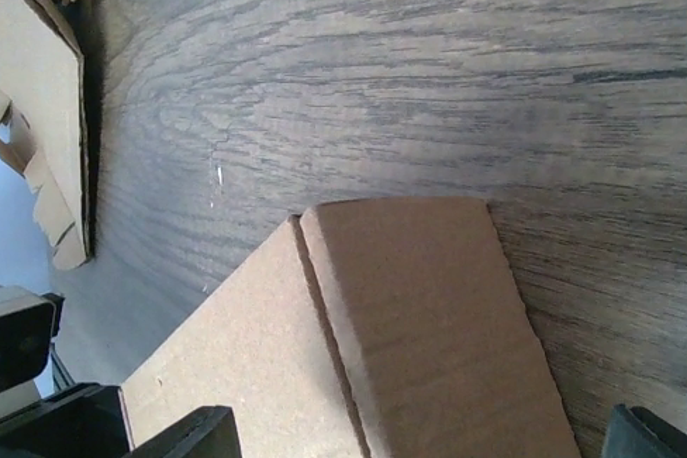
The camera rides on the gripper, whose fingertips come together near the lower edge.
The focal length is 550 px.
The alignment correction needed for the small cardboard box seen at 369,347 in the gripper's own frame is 0.010 m left and 0.011 m up.
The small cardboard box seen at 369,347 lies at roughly 0.101 m from the camera.
